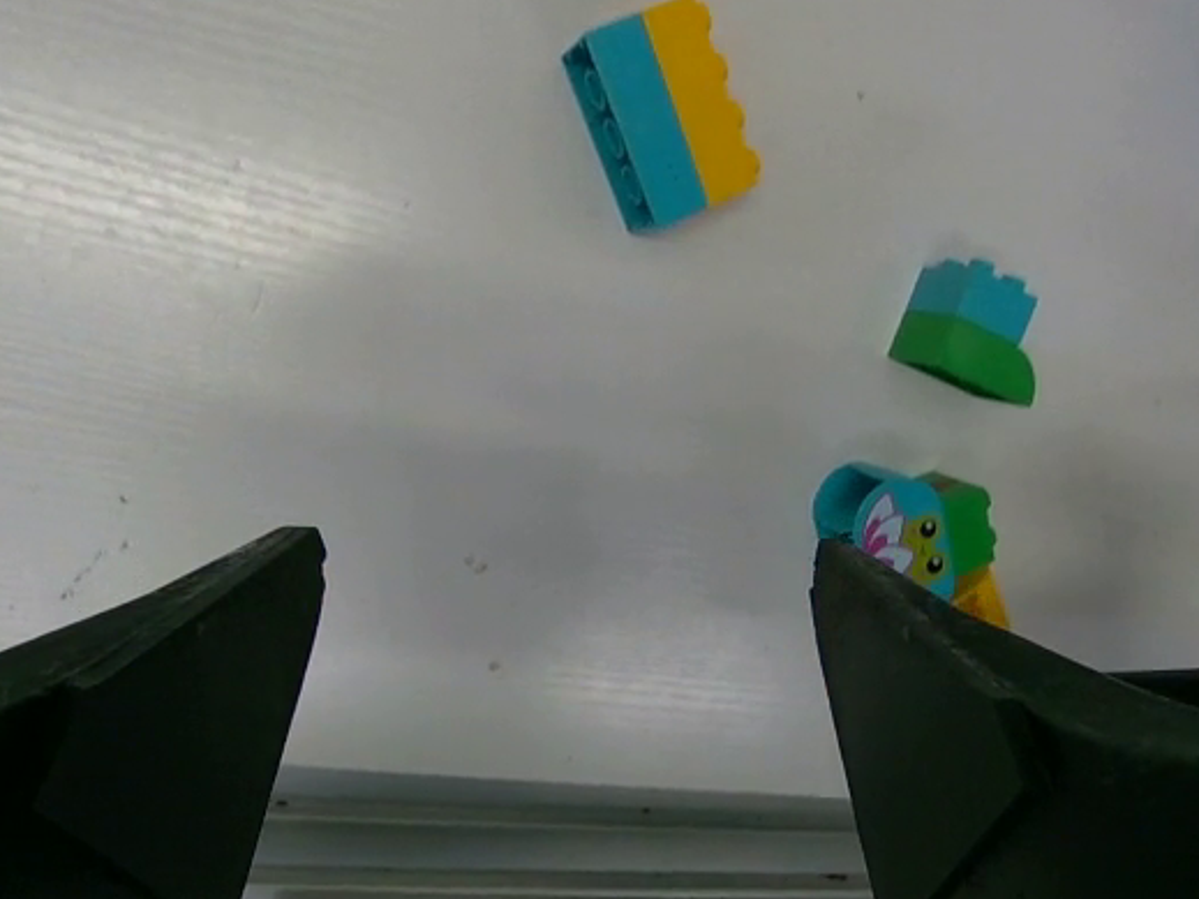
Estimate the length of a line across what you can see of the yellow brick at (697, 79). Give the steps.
True size ≈ 6.2 cm
Endpoints: (671, 2), (736, 194)
Size in pixels = √((736 − 671)² + (194 − 2)²) = 203 px
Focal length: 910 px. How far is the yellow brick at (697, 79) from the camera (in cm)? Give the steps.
Distance = focal length × true size / size in pixels = 910 × 6.2 / 203 = 27.8 cm
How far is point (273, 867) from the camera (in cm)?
33.5
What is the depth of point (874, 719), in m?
0.115
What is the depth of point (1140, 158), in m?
0.375
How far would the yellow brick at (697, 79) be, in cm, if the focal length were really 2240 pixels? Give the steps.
Distance = focal length × true size / size in pixels = 2240 × 6.2 / 203 = 68.4 cm
